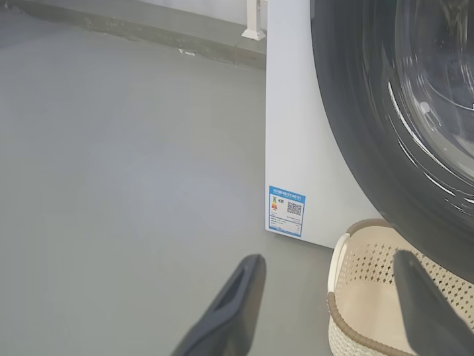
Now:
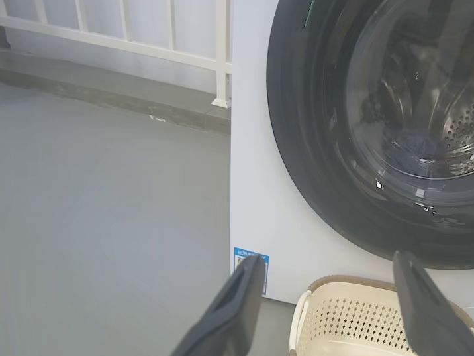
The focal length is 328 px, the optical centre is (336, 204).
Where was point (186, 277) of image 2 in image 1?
[221, 215]
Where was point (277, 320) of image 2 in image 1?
[314, 263]
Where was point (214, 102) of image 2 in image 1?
[244, 33]
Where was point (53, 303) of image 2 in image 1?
[94, 236]
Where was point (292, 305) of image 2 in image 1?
[329, 248]
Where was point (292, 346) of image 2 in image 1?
[330, 288]
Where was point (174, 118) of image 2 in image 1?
[204, 52]
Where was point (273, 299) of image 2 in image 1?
[310, 242]
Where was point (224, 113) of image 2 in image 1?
[256, 45]
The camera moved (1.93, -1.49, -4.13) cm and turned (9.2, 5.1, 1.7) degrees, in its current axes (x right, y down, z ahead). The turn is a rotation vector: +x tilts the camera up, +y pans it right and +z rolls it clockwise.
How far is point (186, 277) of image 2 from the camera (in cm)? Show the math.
In image 1: (221, 215)
Lens distortion: small
With the camera's turn undone = (221, 215) rotated by (-9.2, -5.1, -1.7) degrees = (186, 274)
Parallax in y = 274 − 277 = -3 px, too small to triangulate
Estimated depth ≈ 66.3 cm
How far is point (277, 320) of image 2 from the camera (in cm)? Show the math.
In image 1: (314, 263)
Lens distortion: small
With the camera's turn undone = (314, 263) rotated by (-9.2, -5.1, -1.7) degrees = (285, 322)
Parallax in x = 285 − 277 = 8 px, too small to triangulate
Estimated depth ≈ 62.0 cm
